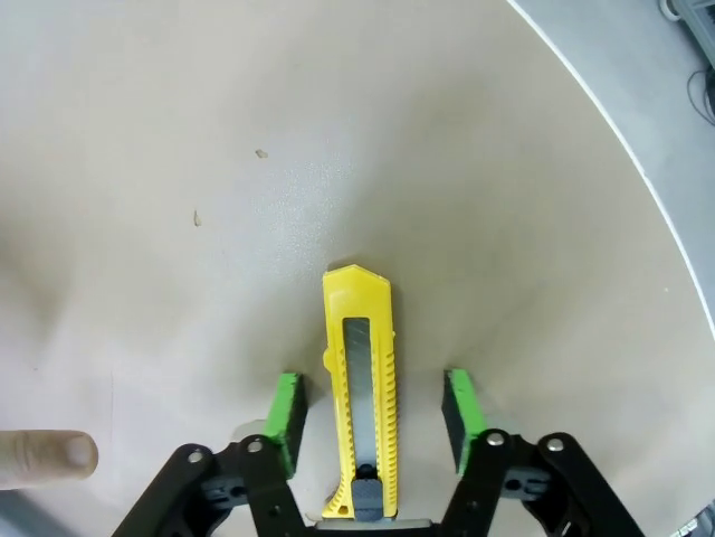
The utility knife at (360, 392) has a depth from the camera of 15.2 cm.
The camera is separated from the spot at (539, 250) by 13.8 cm.
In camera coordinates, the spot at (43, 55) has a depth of 11.1 cm.
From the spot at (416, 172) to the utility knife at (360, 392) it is 8.4 cm.
